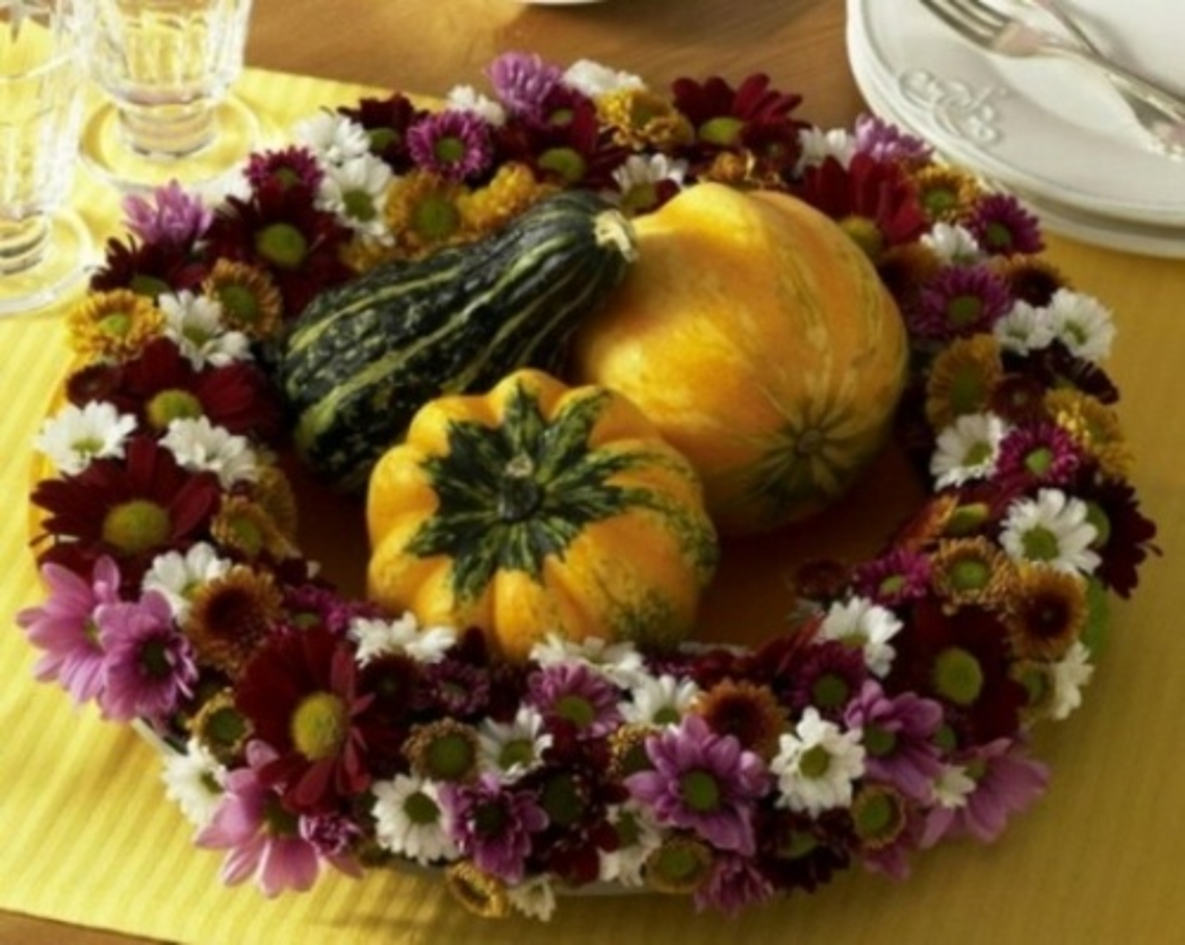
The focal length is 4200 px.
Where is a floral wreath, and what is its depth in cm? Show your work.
Position in the image: (577, 718)
Edge pixels: (36, 500), (1145, 548)
Apparent size = √((1145 − 36)² + (548 − 500)²) = 1110 px
Real size ≈ 34.8 cm
Distance from the camera = focal length × real size ÷ apparent size = 4200 × 34.8 ÷ 1110 = 131.7 cm
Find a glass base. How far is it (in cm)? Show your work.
Position in the image: (169, 169)
Edge pixels: (84, 159), (257, 143)
Apparent size = √((257 − 84)² + (159 − 143)²) = 174 px
Real size ≈ 6.7 cm
Distance from the camera = focal length × real size ÷ apparent size = 4200 × 6.7 ÷ 174 = 161.7 cm
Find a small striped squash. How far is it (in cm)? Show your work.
Position in the image: (539, 519)
Edge pixels: (368, 496), (716, 548)
Apparent size = √((716 − 368)² + (548 − 496)²) = 352 px
Real size ≈ 11.1 cm
Distance from the camera = focal length × real size ÷ apparent size = 4200 × 11.1 ÷ 352 = 132.4 cm
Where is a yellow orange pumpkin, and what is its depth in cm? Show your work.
Position in the image: (752, 351)
Edge pixels: (671, 200), (833, 498)
Apparent size = √((833 − 671)² + (498 − 200)²) = 339 px
Real size ≈ 11.1 cm
Distance from the camera = focal length × real size ÷ apparent size = 4200 × 11.1 ÷ 339 = 137.5 cm
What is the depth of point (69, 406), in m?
1.371
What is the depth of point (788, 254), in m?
1.386
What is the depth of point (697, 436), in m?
1.368
